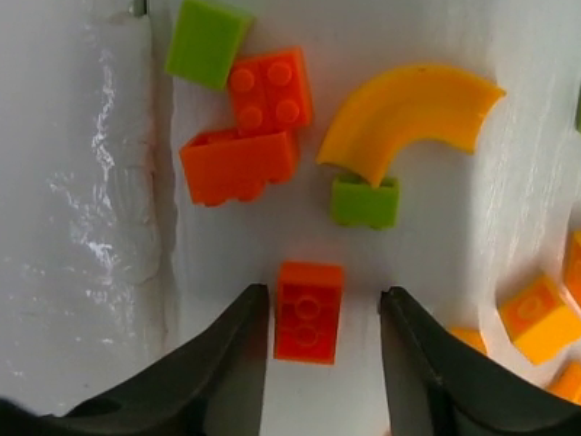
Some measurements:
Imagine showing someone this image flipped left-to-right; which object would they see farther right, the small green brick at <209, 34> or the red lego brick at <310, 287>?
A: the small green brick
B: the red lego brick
A
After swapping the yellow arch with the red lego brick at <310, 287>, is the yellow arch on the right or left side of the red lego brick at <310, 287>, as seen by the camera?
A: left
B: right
A
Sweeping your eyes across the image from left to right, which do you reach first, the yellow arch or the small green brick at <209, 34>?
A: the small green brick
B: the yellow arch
A
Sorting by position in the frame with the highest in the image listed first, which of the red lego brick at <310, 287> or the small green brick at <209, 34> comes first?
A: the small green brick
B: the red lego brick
A
